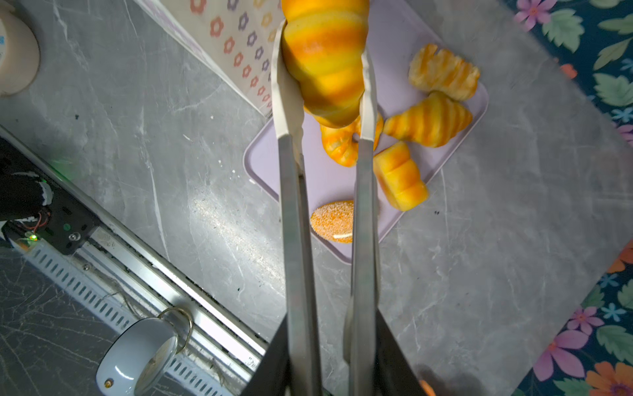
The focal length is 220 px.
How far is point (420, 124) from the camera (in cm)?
35.6
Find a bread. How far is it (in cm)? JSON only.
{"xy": [429, 124], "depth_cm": 35.4}
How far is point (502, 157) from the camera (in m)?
0.41
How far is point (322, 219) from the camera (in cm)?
35.0
